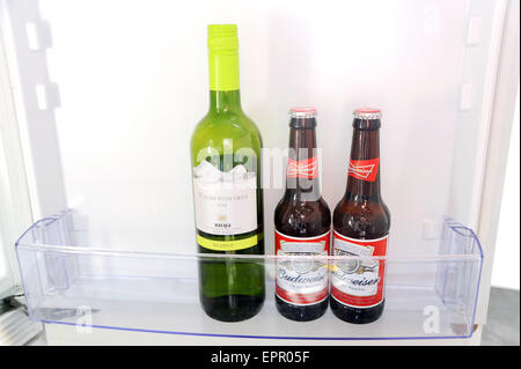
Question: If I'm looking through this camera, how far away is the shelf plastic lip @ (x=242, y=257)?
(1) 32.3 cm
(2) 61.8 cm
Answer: 2

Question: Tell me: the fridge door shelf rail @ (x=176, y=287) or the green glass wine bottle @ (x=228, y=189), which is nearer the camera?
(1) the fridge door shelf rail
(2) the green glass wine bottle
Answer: 2

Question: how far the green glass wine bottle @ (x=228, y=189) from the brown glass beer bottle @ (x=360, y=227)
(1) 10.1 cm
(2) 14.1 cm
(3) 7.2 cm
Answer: 2

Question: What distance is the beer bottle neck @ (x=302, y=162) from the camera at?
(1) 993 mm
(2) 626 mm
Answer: 2

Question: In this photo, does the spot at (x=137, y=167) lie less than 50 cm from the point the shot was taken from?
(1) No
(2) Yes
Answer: 1

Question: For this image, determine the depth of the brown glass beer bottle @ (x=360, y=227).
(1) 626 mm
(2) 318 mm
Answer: 1

